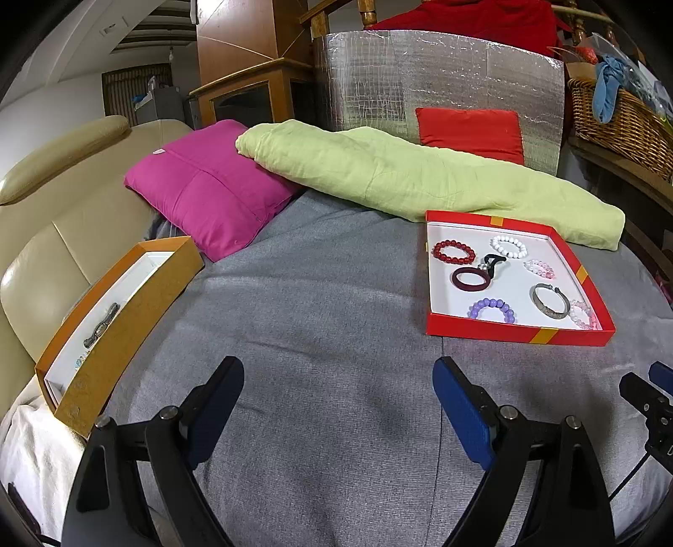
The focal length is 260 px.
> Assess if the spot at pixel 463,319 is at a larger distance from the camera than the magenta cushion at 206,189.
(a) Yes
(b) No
b
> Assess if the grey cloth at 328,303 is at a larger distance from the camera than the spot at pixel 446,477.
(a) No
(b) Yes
b
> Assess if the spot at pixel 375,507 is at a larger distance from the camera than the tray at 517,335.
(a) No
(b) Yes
a
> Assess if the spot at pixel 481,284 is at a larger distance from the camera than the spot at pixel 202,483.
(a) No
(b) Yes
b
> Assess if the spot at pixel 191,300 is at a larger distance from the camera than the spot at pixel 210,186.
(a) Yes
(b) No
b
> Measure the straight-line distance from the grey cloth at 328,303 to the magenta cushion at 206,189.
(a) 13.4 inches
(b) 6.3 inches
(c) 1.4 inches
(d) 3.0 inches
a
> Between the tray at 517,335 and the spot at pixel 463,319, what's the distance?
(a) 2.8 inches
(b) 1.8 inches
a
